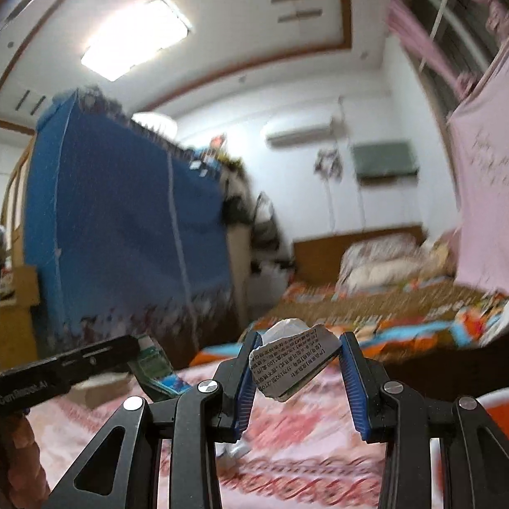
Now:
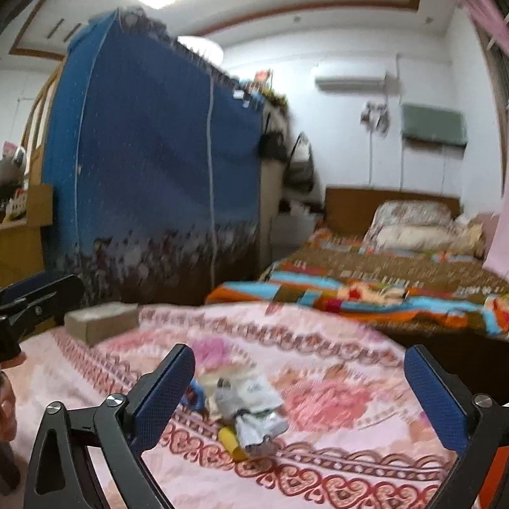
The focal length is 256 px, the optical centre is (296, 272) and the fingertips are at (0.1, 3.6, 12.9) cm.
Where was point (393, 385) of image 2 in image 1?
[339, 407]
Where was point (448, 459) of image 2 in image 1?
[384, 456]
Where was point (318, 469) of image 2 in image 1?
[270, 473]
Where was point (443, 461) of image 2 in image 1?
[378, 458]
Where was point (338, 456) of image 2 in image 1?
[287, 463]
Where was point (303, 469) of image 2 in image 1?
[258, 474]
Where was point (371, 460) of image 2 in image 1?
[313, 463]
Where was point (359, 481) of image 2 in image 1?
[301, 479]
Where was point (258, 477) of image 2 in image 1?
[224, 482]
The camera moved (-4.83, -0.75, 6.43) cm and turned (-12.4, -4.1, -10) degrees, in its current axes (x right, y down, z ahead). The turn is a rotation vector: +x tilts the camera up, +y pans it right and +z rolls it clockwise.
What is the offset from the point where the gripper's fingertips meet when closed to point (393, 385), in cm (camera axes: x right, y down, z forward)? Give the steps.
Match in image 1: (339, 407)
Lens distortion: too large to triangulate
Depth by eye ≈ 22.4 cm
Right of the camera ≈ 9.6 cm
Down from the camera ≈ 11.2 cm
Offset = (right, down, depth) - fingertips = (9.6, 11.2, 22.4) - (0.1, 3.6, 12.9) = (9.5, 7.6, 9.5) cm
Between the fingers? no
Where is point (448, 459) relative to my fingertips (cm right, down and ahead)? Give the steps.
Match in image 1: (384, 456)
Lens distortion: too large to triangulate
Depth by eye ≈ 12.1 cm
Right of the camera ≈ 10.9 cm
Down from the camera ≈ 13.4 cm
Offset = (right, down, depth) - fingertips = (10.9, 13.4, 12.1) - (0.1, 3.6, 12.9) = (10.8, 9.8, -0.8) cm
Between the fingers? no
